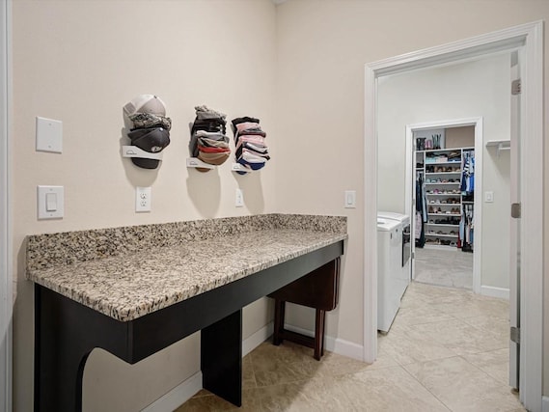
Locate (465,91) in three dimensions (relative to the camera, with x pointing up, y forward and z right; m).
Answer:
(1.46, 3.62, 2.43)

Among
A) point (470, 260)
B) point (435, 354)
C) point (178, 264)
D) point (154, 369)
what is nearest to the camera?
point (178, 264)

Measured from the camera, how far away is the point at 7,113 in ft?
3.15

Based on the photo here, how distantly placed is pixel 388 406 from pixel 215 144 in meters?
1.70

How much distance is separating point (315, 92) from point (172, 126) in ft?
3.71

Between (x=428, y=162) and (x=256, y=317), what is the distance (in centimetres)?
581

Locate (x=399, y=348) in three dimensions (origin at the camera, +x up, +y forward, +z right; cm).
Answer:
(-107, 214, 94)

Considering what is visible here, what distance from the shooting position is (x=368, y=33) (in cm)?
192

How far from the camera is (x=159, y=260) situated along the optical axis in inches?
46.3

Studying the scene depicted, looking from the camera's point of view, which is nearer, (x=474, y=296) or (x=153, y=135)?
(x=153, y=135)

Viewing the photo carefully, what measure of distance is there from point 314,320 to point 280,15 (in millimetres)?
2433

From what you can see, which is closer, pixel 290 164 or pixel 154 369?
pixel 154 369

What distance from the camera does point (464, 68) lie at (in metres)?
3.66

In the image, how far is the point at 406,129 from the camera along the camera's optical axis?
161 inches

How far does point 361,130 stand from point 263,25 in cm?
113

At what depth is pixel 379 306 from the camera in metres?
2.35

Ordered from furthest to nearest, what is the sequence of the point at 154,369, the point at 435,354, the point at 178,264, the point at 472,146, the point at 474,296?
1. the point at 472,146
2. the point at 474,296
3. the point at 435,354
4. the point at 154,369
5. the point at 178,264

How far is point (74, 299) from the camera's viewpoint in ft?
2.70

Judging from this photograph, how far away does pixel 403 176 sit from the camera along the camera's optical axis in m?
4.08

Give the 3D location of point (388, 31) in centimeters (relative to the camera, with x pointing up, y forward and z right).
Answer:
(113, 185, 74)

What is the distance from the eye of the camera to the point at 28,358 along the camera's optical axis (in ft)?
3.39

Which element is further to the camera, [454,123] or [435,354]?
[454,123]

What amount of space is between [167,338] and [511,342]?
193 cm
